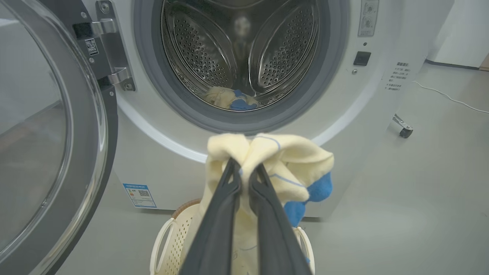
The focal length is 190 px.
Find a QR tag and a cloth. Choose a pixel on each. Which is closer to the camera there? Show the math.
QR tag: pixel (90, 43), depth: about 24.6 cm
Cloth: pixel (228, 98), depth: about 40.2 cm
Compare the depths: 24.6 < 40.2
Answer: QR tag
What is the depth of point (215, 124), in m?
0.393
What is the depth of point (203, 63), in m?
0.365
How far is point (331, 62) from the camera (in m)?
0.308
